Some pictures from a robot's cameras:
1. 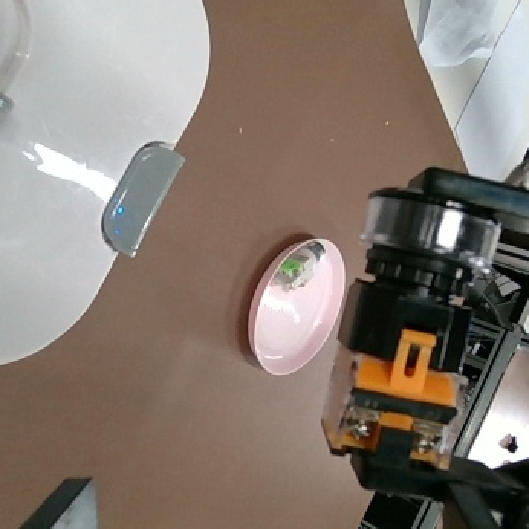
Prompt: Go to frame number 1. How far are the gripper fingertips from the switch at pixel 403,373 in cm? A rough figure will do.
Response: 5cm

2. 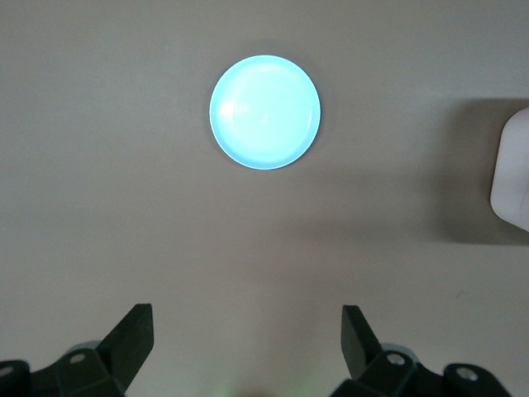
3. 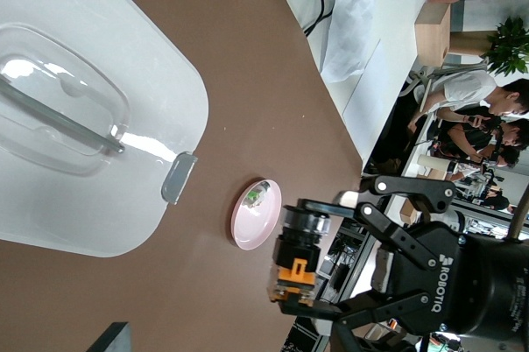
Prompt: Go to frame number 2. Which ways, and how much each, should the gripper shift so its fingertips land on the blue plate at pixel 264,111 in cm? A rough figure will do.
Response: 1cm right, 18cm up and 40cm forward

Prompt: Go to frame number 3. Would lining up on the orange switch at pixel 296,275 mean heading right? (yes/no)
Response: Yes

